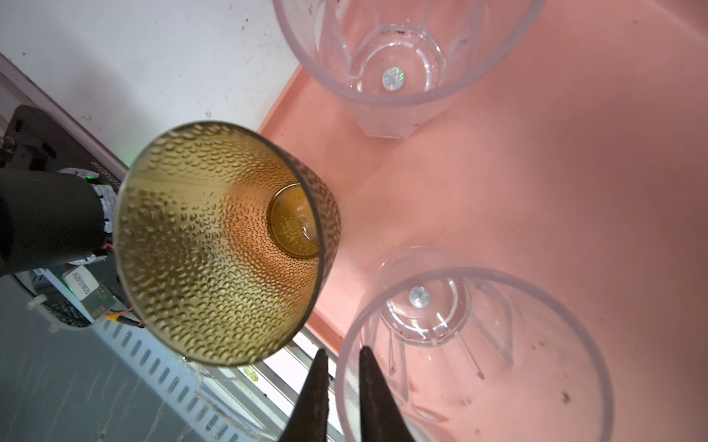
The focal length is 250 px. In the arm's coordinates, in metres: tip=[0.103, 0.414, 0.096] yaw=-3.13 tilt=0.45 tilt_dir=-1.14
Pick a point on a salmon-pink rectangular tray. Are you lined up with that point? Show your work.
Salmon-pink rectangular tray: pixel (554, 178)
Where the gripper would land: (359, 289)
Error right in the image ≈ 0.116 m
Error up in the image ≈ 0.071 m
Image right, in the arm's axes = (cos(yaw), sin(yaw)) = (cos(-3.13), sin(-3.13)) = (-1.000, -0.012)
Image up, in the arm's axes = (-sin(yaw), cos(yaw)) = (0.012, -1.000)
Move = error right × image right + error up × image up = 0.116 × (-1.000, -0.012) + 0.071 × (0.012, -1.000) = (-0.115, -0.072) m
Goal = tip + move = (0.103, 0.414) + (-0.115, -0.072) = (-0.012, 0.342) m
Distance to move = √((-0.115)² + (-0.072)²) = 0.136 m
Lined up (within 0.02 m)? 0.136 ≥ 0.02, so no
